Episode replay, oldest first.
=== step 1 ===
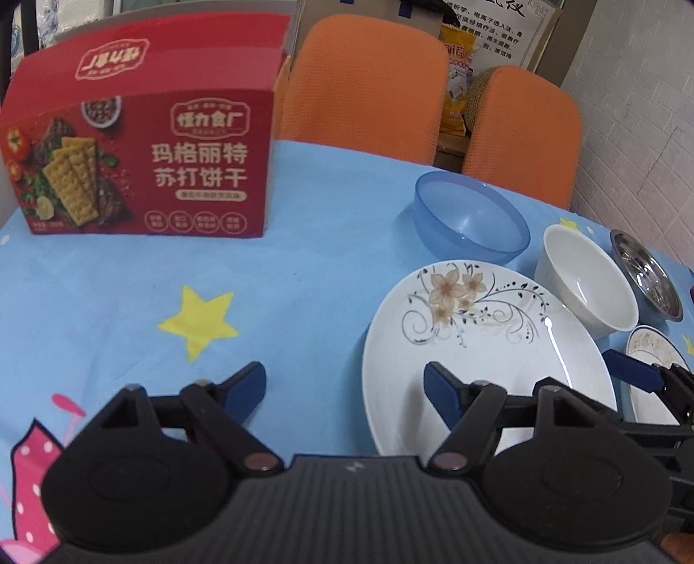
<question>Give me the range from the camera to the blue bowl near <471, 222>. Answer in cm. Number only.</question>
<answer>28.3</answer>
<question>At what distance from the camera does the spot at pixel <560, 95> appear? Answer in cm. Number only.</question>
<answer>63.9</answer>
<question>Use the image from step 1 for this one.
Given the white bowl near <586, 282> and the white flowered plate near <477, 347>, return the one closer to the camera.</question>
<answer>white flowered plate</answer>
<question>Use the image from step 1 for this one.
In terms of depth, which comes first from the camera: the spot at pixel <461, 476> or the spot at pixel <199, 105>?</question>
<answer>spot at pixel <461, 476></answer>
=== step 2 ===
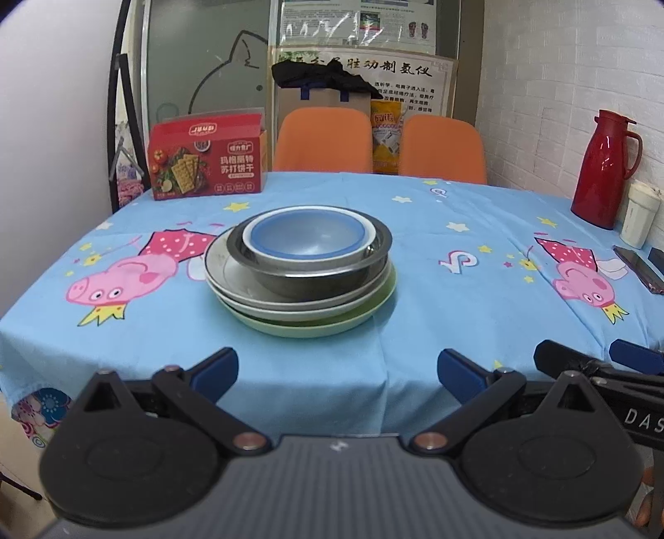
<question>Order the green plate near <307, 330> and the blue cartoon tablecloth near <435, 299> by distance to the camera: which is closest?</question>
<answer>green plate</answer>
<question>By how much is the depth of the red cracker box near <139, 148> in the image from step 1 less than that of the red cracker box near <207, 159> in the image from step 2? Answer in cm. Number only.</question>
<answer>35.2</answer>
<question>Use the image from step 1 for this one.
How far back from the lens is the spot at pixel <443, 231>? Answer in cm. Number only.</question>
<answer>20.9</answer>
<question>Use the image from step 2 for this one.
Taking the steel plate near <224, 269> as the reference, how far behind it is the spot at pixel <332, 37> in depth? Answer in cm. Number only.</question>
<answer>91.3</answer>
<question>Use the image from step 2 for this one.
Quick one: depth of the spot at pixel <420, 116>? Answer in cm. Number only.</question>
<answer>104.1</answer>
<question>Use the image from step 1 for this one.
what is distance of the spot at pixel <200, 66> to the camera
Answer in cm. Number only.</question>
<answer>12.8</answer>
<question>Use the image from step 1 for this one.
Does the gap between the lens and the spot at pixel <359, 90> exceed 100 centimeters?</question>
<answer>No.</answer>
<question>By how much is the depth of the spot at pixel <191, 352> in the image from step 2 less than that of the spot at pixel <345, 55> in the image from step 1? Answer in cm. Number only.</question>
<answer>35.3</answer>
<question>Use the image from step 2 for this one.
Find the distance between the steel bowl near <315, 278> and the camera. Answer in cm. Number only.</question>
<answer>22.1</answer>
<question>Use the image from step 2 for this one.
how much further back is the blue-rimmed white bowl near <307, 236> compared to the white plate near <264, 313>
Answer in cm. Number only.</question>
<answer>7.4</answer>
